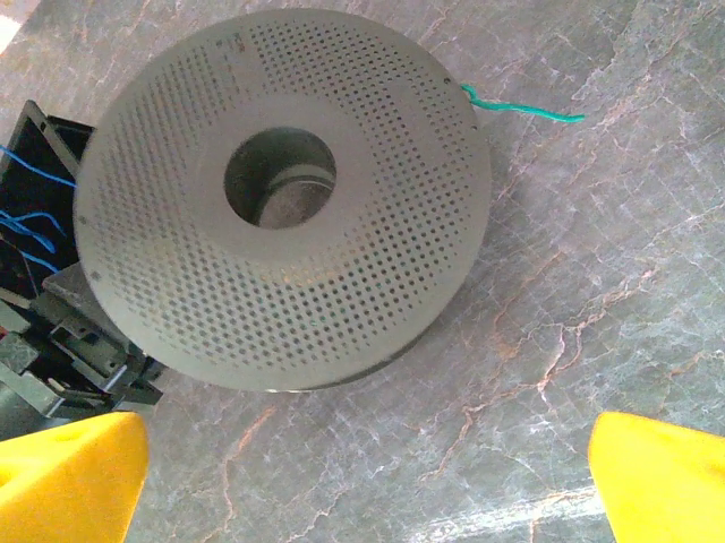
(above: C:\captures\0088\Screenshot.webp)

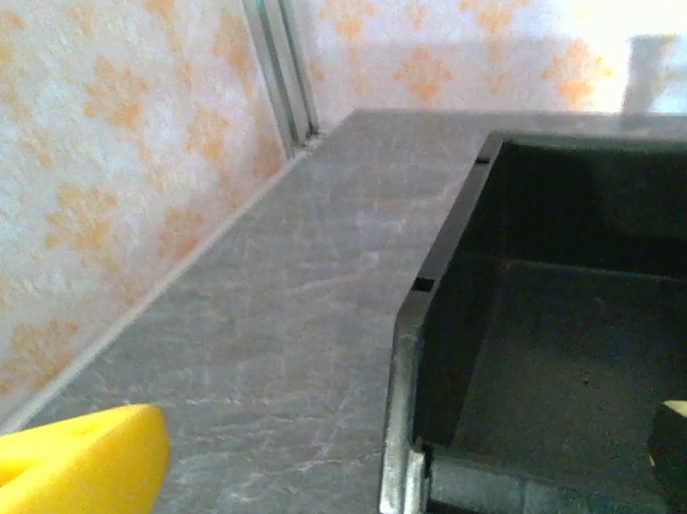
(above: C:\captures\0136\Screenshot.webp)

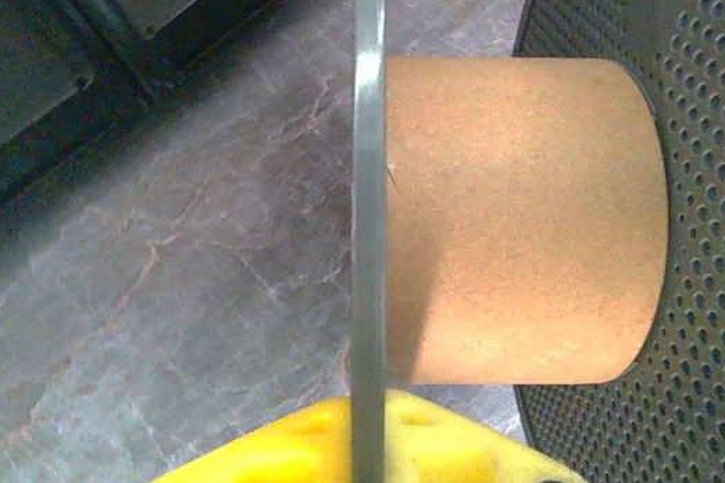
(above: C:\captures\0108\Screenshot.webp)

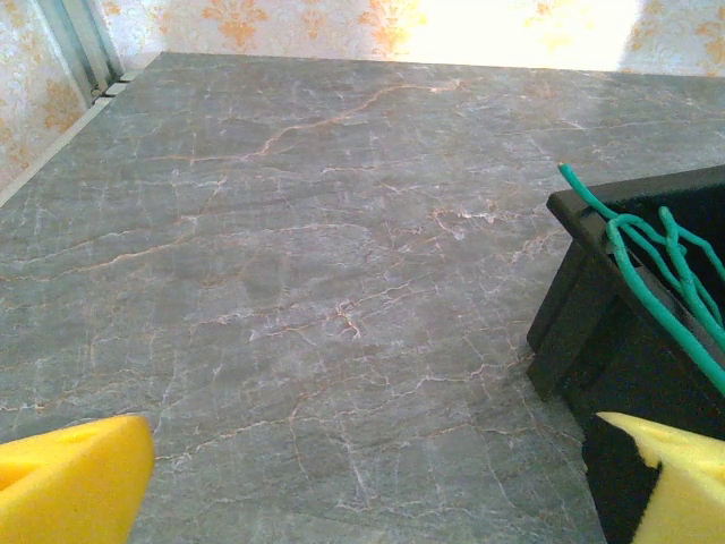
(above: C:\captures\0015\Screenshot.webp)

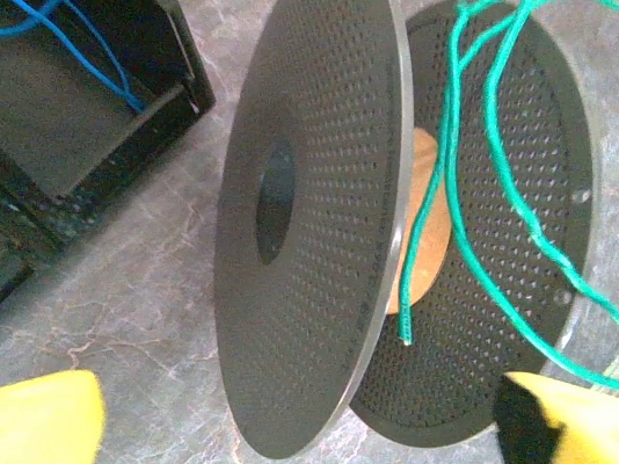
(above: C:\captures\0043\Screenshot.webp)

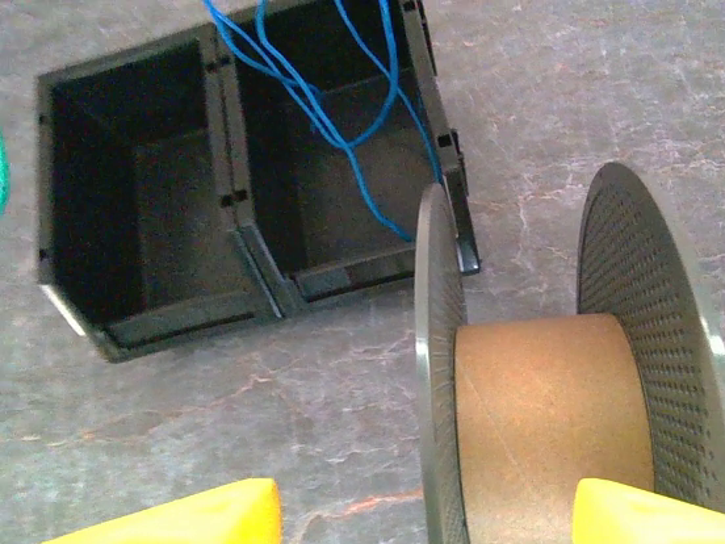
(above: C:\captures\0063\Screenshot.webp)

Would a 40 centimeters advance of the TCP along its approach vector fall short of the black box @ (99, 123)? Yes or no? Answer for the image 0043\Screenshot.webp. no
